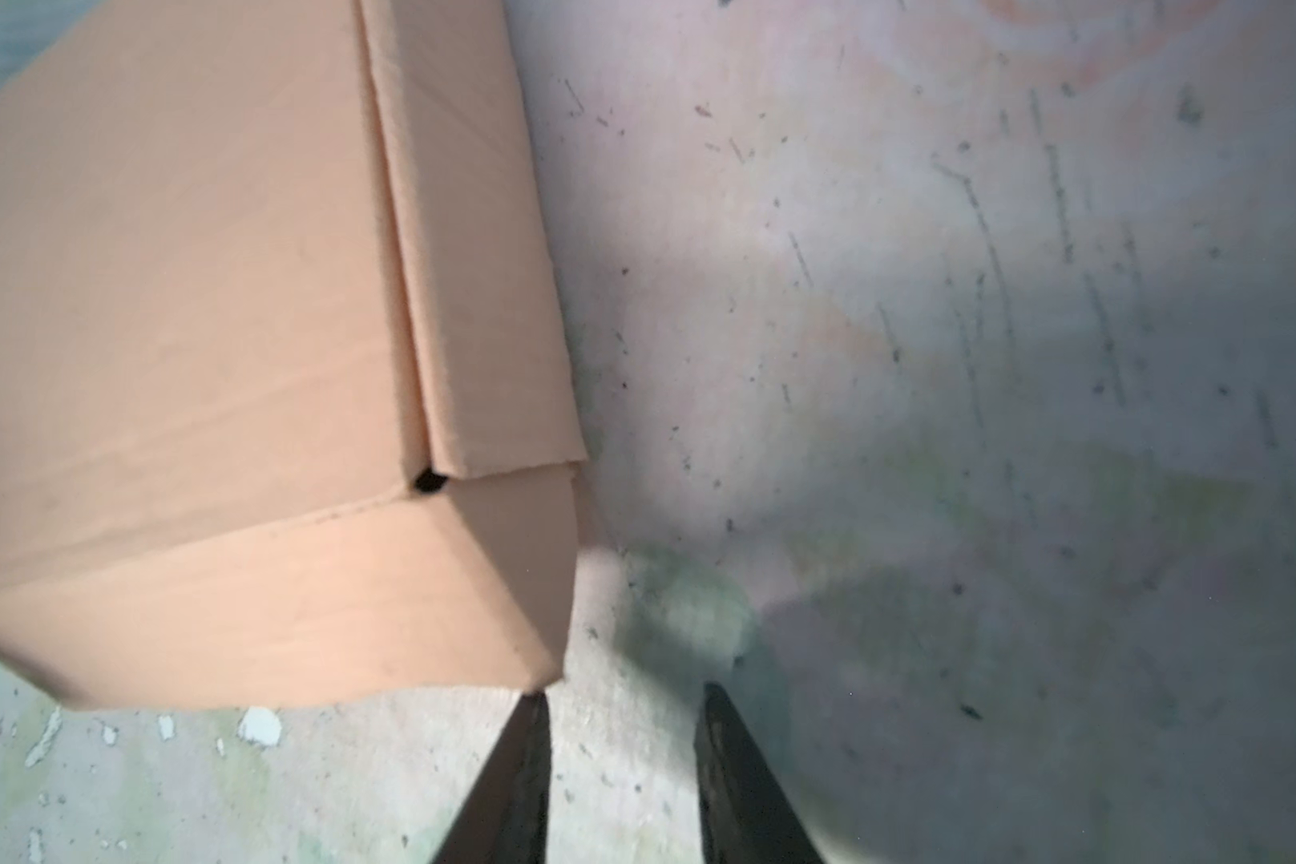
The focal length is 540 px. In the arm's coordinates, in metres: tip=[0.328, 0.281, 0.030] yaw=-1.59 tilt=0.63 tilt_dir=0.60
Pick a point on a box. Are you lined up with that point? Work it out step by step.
Box: pixel (252, 448)
Going straight down, the gripper lands at: (641, 675)
Offset right in the image: about -0.045 m
Offset up in the image: about 0.044 m
Image right, in the arm's axes = (cos(yaw), sin(yaw)) = (cos(-1.59), sin(-1.59)) = (-0.019, -1.000)
Image up, in the arm's axes = (-sin(yaw), cos(yaw)) = (1.000, -0.019)
Move = offset right * image right + offset up * image up = -0.045 * (-0.019, -1.000) + 0.044 * (1.000, -0.019) = (0.045, 0.044) m
Goal = tip + move = (0.328, 0.281) + (0.045, 0.044) = (0.373, 0.325) m
Length of the move = sqrt(0.045^2 + 0.044^2) = 0.063 m
Lined up (within 0.02 m)? 0.063 >= 0.02, so no
